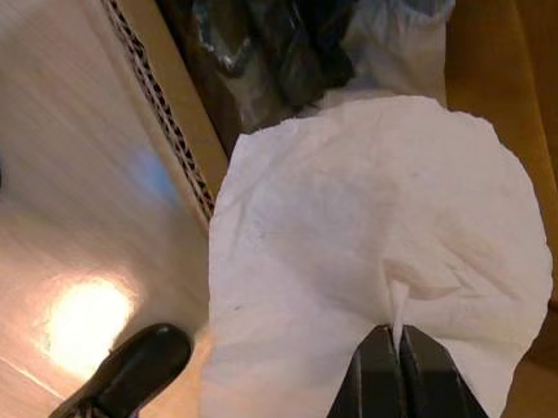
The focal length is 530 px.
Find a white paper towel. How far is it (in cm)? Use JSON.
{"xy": [365, 212], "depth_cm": 11.7}
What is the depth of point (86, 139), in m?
0.541
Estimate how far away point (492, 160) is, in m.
0.127
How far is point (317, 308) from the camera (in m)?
0.120
